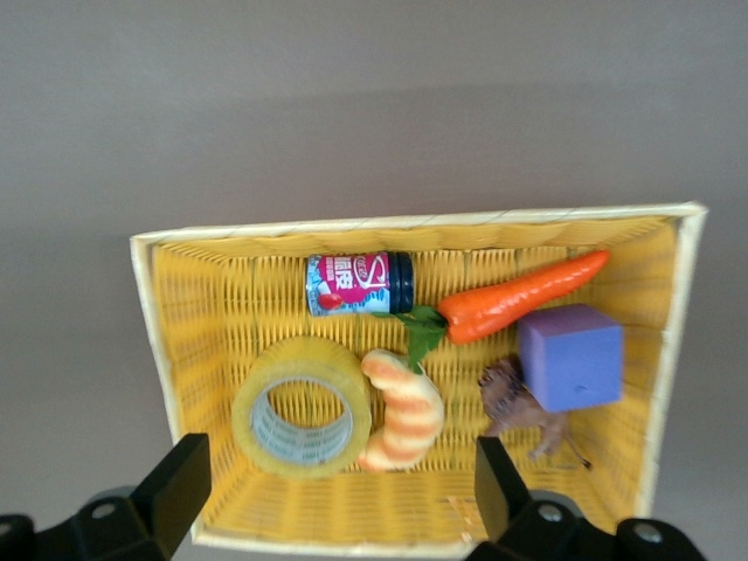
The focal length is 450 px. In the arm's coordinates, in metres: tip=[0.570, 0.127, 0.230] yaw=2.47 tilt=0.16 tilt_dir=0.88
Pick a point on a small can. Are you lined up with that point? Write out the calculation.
Small can: pixel (359, 285)
Where the gripper would land: (360, 298)
Error right in the picture ≈ 0.000 m
Error up in the picture ≈ 0.009 m
Picture right, in the arm's axes = (cos(yaw), sin(yaw)) = (cos(2.47), sin(2.47)) = (-0.783, 0.622)
Picture up, in the arm's axes = (-sin(yaw), cos(yaw)) = (-0.622, -0.783)
Move = error right × picture right + error up × picture up = 0.000 × (-0.783, 0.622) + 0.009 × (-0.622, -0.783) = (-0.006, -0.007) m
Goal = tip + move = (0.570, 0.127) + (-0.006, -0.007) = (0.564, 0.120) m
Distance to move = √((-0.006)² + (-0.007)²) = 0.009 m
Lined up (within 0.02 m)? 0.009 < 0.02, so yes
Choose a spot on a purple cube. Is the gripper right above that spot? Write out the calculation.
Purple cube: pixel (568, 357)
Where the gripper would land: (360, 298)
Error right in the picture ≈ 0.155 m
Error up in the picture ≈ -0.045 m
Picture right, in the arm's axes = (cos(yaw), sin(yaw)) = (cos(2.47), sin(2.47)) = (-0.783, 0.622)
Picture up, in the arm's axes = (-sin(yaw), cos(yaw)) = (-0.622, -0.783)
Move = error right × picture right + error up × picture up = 0.155 × (-0.783, 0.622) + (-0.045) × (-0.622, -0.783) = (-0.093, 0.132) m
Goal = tip + move = (0.570, 0.127) + (-0.093, 0.132) = (0.477, 0.259) m
Distance to move = √((-0.093)² + 0.132²) = 0.161 m
Lined up (within 0.02 m)? 0.161 ≥ 0.02, so no
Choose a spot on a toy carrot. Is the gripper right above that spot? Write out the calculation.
Toy carrot: pixel (514, 303)
Where the gripper would land: (360, 298)
Error right in the picture ≈ 0.120 m
Error up in the picture ≈ -0.012 m
Picture right, in the arm's axes = (cos(yaw), sin(yaw)) = (cos(2.47), sin(2.47)) = (-0.783, 0.622)
Picture up, in the arm's axes = (-sin(yaw), cos(yaw)) = (-0.622, -0.783)
Move = error right × picture right + error up × picture up = 0.120 × (-0.783, 0.622) + (-0.012) × (-0.622, -0.783) = (-0.086, 0.084) m
Goal = tip + move = (0.570, 0.127) + (-0.086, 0.084) = (0.484, 0.211) m
Distance to move = √((-0.086)² + 0.084²) = 0.120 m
Lined up (within 0.02 m)? 0.120 ≥ 0.02, so no
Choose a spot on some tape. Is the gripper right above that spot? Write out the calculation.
Tape: pixel (302, 406)
Where the gripper would land: (360, 298)
Error right in the picture ≈ -0.057 m
Error up in the picture ≈ -0.121 m
Picture right, in the arm's axes = (cos(yaw), sin(yaw)) = (cos(2.47), sin(2.47)) = (-0.783, 0.622)
Picture up, in the arm's axes = (-sin(yaw), cos(yaw)) = (-0.622, -0.783)
Move = error right × picture right + error up × picture up = -0.057 × (-0.783, 0.622) + (-0.121) × (-0.622, -0.783) = (0.120, 0.059) m
Goal = tip + move = (0.570, 0.127) + (0.120, 0.059) = (0.690, 0.186) m
Distance to move = √(0.120² + 0.059²) = 0.134 m
Lined up (within 0.02 m)? 0.134 ≥ 0.02, so no
